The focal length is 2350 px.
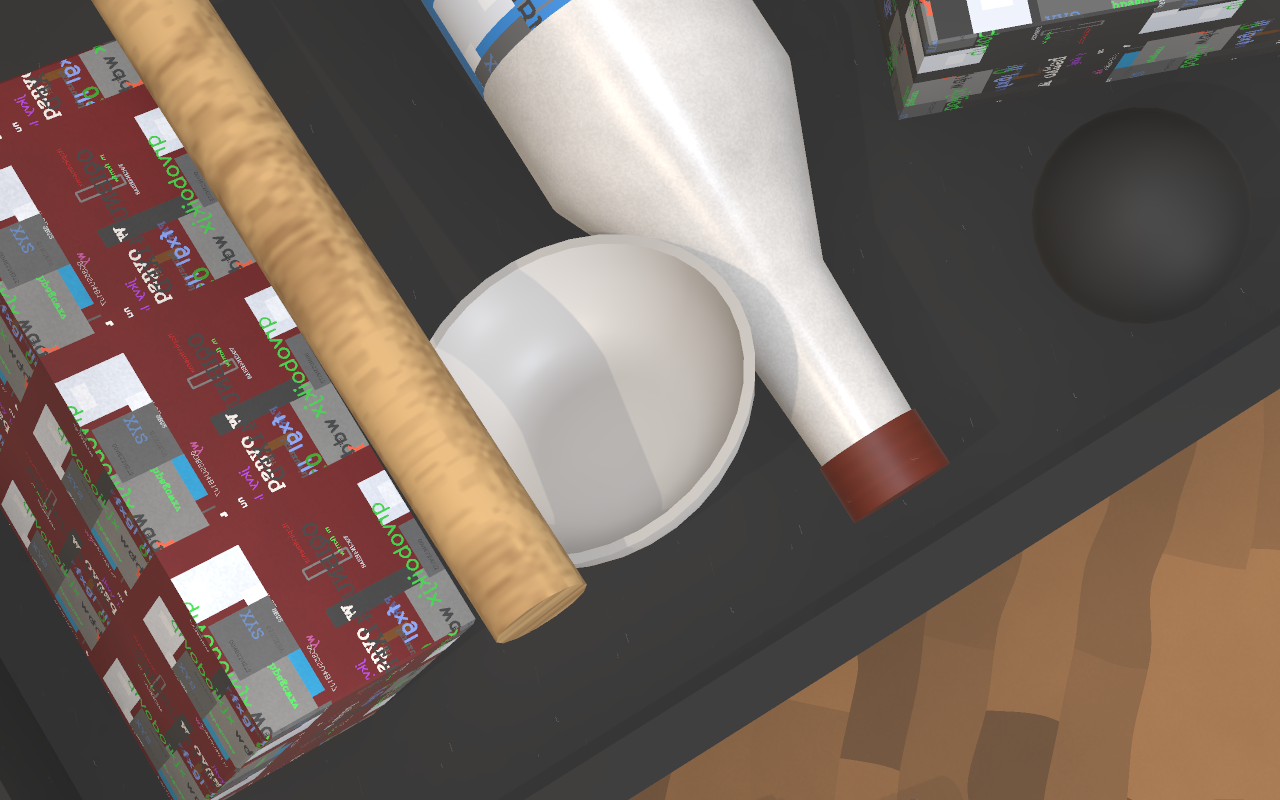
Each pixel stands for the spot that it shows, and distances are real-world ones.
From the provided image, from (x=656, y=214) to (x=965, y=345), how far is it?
110 millimetres

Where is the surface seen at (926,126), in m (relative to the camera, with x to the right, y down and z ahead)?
(0.083, -0.079, 0.679)

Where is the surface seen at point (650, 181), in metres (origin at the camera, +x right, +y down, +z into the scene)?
(0.003, -0.056, 0.609)

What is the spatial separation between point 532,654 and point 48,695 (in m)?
0.135

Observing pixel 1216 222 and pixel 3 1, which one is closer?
pixel 1216 222

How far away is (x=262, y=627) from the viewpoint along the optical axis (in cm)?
55.5

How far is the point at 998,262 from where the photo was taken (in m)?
0.673

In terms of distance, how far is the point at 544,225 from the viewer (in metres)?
0.674

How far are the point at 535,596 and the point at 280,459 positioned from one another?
78mm

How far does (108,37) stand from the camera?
68.3 centimetres

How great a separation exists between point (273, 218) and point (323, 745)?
0.164 metres

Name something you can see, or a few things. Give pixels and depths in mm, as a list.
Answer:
- bottle [703, 183]: 608 mm

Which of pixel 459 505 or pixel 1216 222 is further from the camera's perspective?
pixel 1216 222

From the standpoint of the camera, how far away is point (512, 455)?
62.8 centimetres

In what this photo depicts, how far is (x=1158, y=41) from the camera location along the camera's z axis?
25.44 inches

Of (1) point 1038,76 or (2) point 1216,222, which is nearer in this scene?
(2) point 1216,222

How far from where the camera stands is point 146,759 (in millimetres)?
652

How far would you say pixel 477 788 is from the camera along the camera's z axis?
65.1 cm
